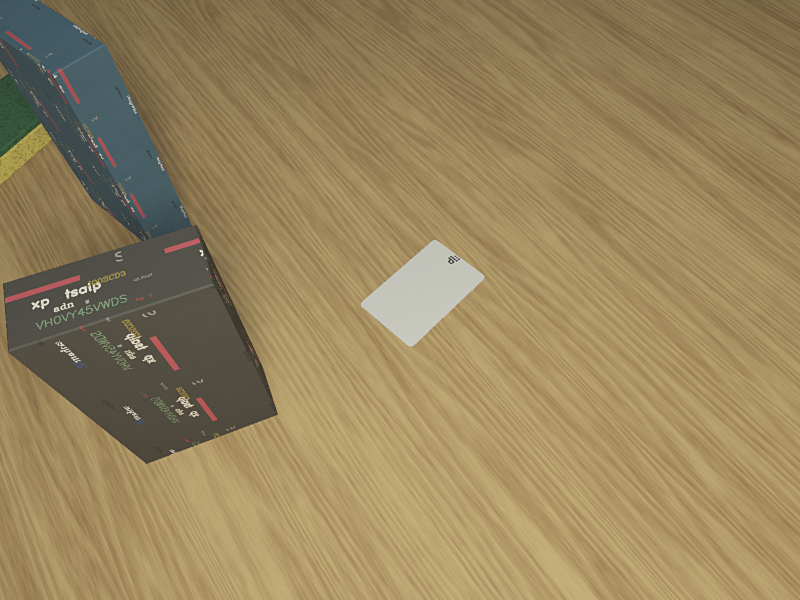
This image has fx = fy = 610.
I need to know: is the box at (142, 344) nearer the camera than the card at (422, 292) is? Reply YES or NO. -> YES
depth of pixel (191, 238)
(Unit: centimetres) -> 29.1 centimetres
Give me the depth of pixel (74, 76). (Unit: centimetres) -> 35.2 centimetres
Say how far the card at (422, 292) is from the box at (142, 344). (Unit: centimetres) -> 22.7 centimetres
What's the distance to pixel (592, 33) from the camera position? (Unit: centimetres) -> 63.5 centimetres
